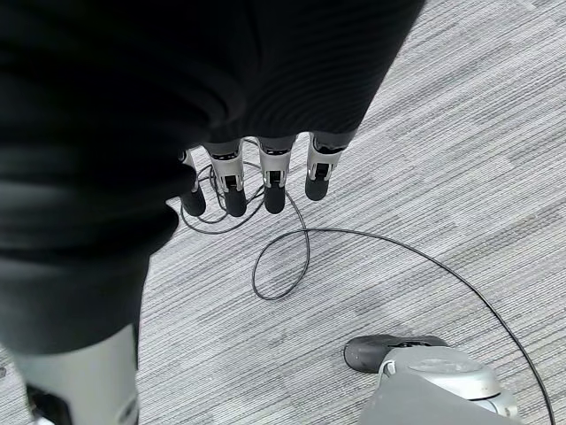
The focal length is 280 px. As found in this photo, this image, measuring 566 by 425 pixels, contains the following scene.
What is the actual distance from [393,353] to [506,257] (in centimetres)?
36.9

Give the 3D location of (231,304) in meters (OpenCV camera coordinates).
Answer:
(-0.095, 0.192, 0.692)

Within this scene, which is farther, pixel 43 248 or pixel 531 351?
pixel 531 351

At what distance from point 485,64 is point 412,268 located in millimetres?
489

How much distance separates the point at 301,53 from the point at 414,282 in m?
0.60

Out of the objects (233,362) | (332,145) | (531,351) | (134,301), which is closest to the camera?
(134,301)

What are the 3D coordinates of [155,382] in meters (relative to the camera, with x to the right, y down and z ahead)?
(-0.299, 0.409, 0.732)

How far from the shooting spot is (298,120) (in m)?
0.09

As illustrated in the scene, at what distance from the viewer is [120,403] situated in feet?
0.23

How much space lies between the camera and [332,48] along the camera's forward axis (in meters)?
0.06

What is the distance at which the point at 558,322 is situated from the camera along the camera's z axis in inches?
19.37

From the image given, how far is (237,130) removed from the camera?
0.322 feet

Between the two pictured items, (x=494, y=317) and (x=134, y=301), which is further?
(x=494, y=317)

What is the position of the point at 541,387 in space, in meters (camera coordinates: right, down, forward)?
(0.484, 0.285, 0.485)

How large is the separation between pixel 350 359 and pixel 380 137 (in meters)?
0.49

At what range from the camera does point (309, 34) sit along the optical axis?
0.06 metres

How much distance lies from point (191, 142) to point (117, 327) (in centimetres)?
4.9

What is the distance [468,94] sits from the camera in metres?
0.62

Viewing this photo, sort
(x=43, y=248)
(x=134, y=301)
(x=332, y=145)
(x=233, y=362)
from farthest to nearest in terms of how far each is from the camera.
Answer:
(x=233, y=362)
(x=332, y=145)
(x=134, y=301)
(x=43, y=248)

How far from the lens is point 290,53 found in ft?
0.20

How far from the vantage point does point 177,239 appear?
779 millimetres

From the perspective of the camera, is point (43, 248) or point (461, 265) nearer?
point (43, 248)

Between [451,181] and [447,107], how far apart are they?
176mm
